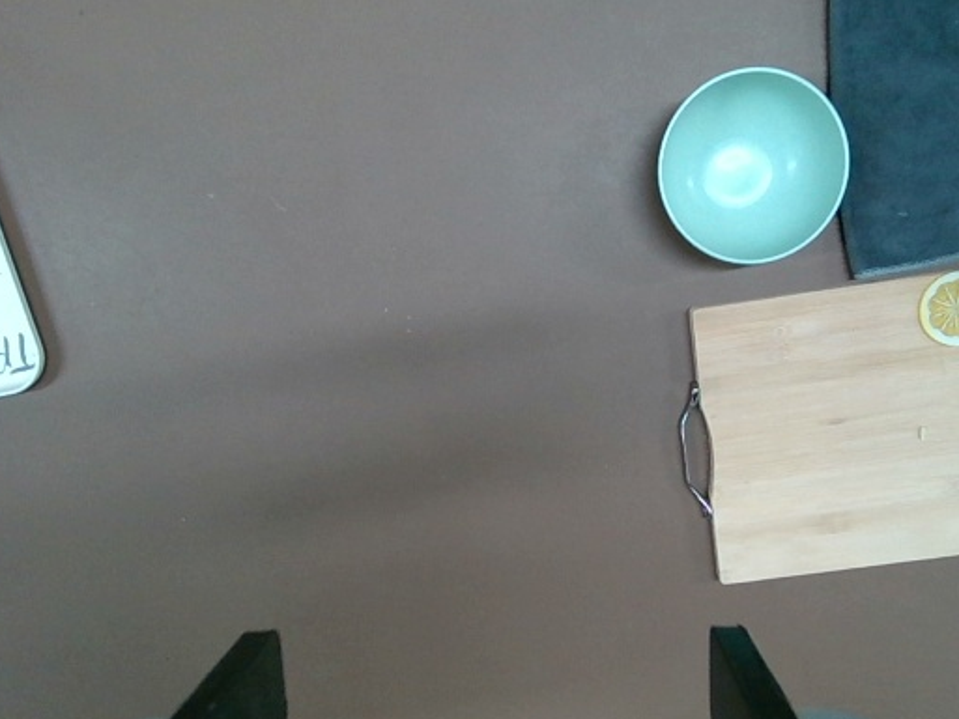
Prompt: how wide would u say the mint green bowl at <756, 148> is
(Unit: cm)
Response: 13.2cm

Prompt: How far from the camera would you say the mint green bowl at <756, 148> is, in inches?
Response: 21.2in

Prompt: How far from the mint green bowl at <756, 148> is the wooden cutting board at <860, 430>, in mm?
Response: 239mm

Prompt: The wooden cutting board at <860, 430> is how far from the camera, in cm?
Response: 58.2cm

